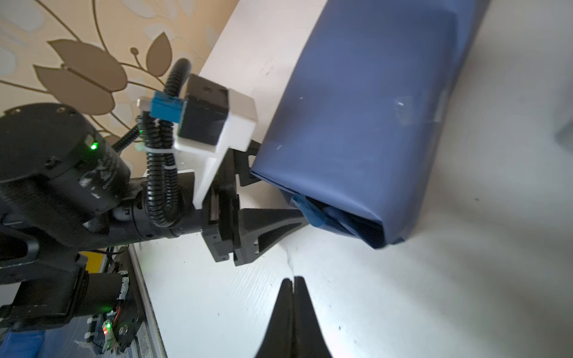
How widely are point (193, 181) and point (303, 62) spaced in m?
0.149

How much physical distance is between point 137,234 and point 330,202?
168 millimetres

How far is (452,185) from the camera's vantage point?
162 millimetres

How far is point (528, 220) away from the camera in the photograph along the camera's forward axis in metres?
0.133

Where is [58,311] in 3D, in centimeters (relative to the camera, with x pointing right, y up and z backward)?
(-34.1, -18.6, -28.9)

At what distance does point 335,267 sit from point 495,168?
0.487 ft

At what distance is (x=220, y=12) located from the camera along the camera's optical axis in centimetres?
63.1

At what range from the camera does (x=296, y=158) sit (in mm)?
161

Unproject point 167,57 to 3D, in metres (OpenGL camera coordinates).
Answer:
(-0.364, 0.315, -0.574)

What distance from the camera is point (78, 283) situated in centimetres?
32.9

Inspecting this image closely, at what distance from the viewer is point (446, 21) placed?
127mm

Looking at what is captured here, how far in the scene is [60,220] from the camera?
0.141 m

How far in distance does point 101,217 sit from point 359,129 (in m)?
0.206

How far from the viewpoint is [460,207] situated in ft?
0.510

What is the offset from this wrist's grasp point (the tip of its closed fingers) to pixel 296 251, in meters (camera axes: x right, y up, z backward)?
(0.005, -0.030, -0.127)

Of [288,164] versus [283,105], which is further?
[283,105]

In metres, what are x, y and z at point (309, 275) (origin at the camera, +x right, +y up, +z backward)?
(0.016, -0.097, -0.205)

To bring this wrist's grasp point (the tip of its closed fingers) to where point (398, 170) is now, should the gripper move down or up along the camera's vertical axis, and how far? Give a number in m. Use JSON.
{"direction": "up", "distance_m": 0.052}

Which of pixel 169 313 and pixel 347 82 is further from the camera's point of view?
pixel 169 313

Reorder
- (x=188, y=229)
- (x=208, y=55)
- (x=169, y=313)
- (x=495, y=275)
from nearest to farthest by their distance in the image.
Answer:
(x=495, y=275) → (x=188, y=229) → (x=169, y=313) → (x=208, y=55)

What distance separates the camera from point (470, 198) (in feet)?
0.504

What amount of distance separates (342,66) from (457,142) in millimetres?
114

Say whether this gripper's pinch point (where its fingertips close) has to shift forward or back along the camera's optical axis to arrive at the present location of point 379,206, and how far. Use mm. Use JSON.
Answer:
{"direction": "forward", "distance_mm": 22}

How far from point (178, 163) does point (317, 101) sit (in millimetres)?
121

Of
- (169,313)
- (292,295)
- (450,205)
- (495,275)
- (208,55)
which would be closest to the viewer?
(292,295)

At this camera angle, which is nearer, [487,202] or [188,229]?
[487,202]

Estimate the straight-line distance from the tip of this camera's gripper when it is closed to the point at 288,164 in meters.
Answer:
0.091
